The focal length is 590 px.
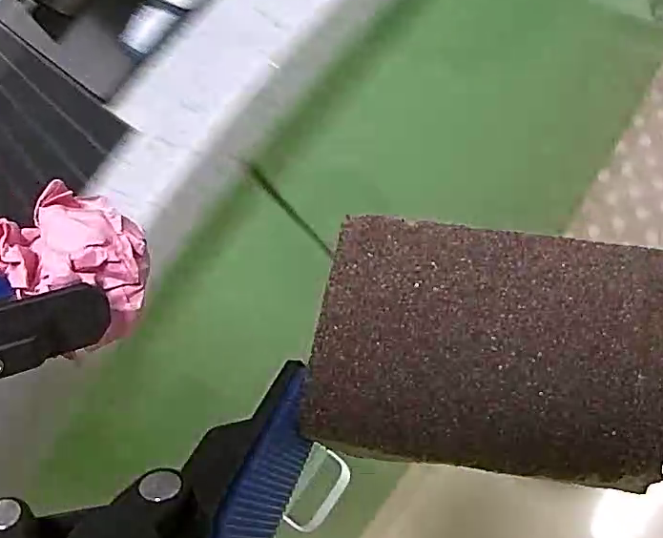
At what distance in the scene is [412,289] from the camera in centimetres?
11.3

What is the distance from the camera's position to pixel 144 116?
0.326 metres

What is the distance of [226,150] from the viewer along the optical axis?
1.012 ft

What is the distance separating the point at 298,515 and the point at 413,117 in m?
0.443

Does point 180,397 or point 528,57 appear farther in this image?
point 528,57

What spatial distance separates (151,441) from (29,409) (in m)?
0.117

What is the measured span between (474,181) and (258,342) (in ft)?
0.973

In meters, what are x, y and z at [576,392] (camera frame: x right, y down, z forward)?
(0.043, 0.023, 0.097)

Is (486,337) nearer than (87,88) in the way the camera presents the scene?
Yes

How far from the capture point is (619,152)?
1.011m

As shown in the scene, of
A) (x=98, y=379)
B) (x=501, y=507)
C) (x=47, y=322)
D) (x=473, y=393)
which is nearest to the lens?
(x=473, y=393)

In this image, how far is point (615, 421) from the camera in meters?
0.093

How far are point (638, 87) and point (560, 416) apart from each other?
3.453 feet

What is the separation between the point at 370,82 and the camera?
38.3 centimetres

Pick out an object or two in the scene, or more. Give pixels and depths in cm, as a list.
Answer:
- pink paper ball (77, 254): 15.8 cm
- brown sponge block (497, 354): 10.4 cm

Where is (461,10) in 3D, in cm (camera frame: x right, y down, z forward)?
(9.3, -19.9, 41.4)

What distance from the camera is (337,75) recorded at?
1.147ft

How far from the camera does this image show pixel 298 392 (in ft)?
0.362
